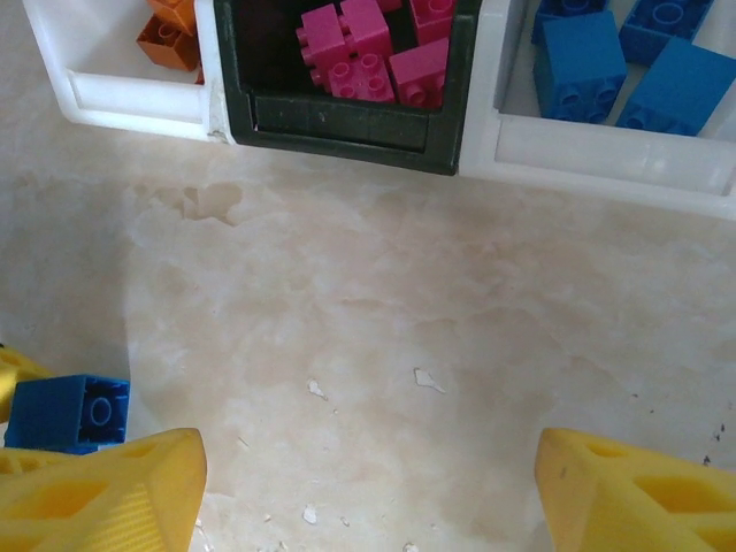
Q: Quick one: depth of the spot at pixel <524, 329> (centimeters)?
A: 20.6 cm
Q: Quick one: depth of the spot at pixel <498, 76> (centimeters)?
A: 18.3 cm
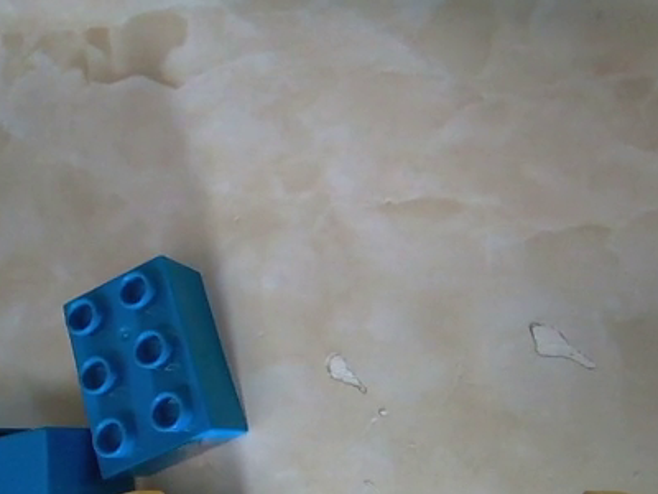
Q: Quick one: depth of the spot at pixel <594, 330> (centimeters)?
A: 14.6 cm
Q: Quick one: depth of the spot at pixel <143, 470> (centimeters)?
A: 16.4 cm
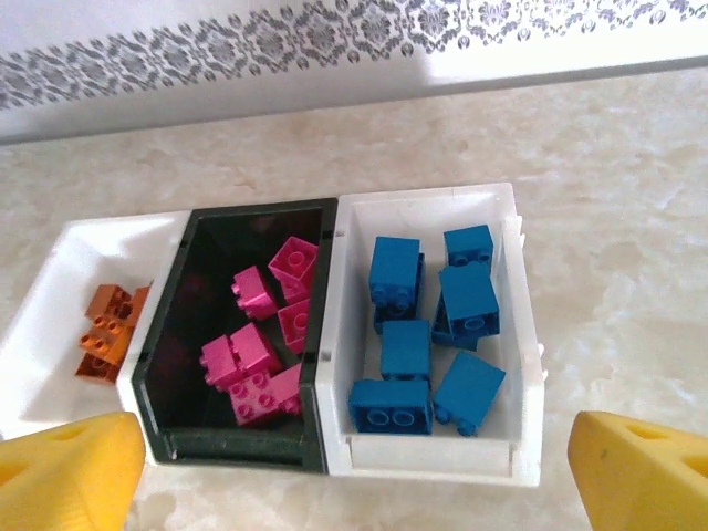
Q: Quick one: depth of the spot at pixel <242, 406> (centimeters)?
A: 30.1 cm
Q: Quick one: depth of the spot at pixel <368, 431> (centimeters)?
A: 27.0 cm
